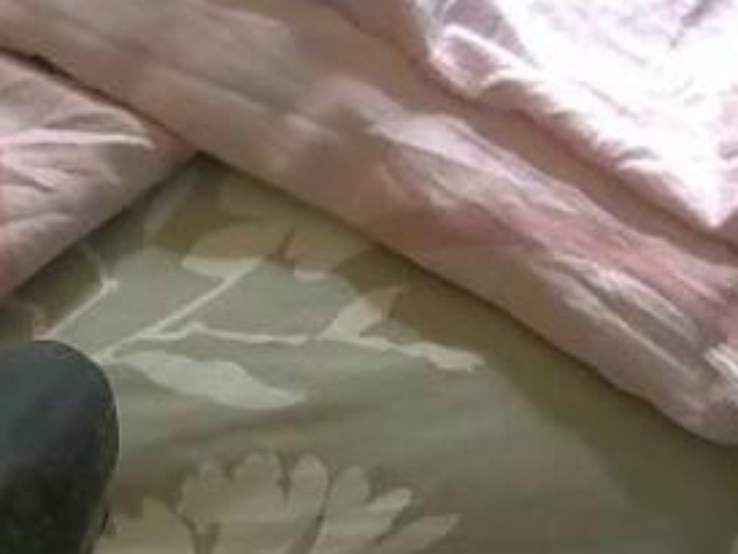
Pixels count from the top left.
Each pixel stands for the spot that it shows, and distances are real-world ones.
Input: From the spot at [436, 344], how far is the spot at [712, 204]?
Output: 76 mm
Input: Depth to the spot at [168, 9], please.
Output: 281 mm
Input: Are the camera and the spot at [71, 249] less than 500 mm apart?
Output: yes
Input: Give me the depth of the spot at [9, 20].
Output: 289 mm
Input: What's the as-the-crow-flies distance from the spot at [9, 20] to the spot at [339, 355]?
Output: 123 mm
Input: How far into the scene is the spot at [471, 420], counting from the camera?
Output: 274 mm
Input: Depth estimate for the spot at [712, 204], please.
Output: 258 mm
